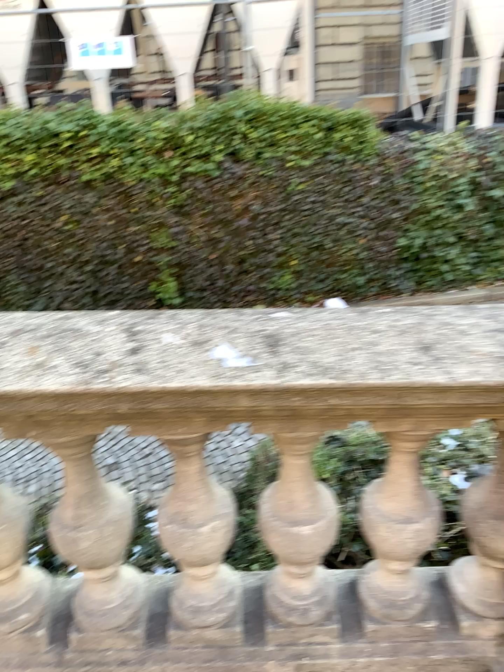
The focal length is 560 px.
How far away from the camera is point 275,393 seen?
102cm

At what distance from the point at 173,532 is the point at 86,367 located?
0.52m

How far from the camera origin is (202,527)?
134 cm

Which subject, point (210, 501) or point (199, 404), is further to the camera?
point (210, 501)

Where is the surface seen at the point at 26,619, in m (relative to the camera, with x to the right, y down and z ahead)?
(-0.59, 0.76, 1.46)

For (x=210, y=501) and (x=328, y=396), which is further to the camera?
(x=210, y=501)

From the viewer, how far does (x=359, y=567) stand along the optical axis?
1.92 metres

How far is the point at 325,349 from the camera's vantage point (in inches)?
42.9

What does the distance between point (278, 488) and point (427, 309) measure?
547mm

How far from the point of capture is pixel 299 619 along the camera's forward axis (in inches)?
58.3

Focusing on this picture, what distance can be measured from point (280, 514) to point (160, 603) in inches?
17.9

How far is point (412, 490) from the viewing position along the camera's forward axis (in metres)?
1.36

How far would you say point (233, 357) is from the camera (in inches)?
41.9

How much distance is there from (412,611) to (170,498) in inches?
28.9

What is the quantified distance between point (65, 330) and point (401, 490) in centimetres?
86

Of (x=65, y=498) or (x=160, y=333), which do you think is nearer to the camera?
(x=160, y=333)

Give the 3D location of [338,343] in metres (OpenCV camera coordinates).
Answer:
(0.17, 0.03, 1.11)

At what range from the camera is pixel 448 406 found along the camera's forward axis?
109 cm

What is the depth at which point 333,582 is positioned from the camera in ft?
5.18

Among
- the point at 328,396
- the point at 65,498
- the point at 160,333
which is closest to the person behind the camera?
the point at 328,396

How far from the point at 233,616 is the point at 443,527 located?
61cm

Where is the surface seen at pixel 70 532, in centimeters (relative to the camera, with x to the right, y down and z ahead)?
(-43, 49, 133)

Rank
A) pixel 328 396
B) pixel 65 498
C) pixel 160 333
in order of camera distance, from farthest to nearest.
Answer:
pixel 65 498, pixel 160 333, pixel 328 396
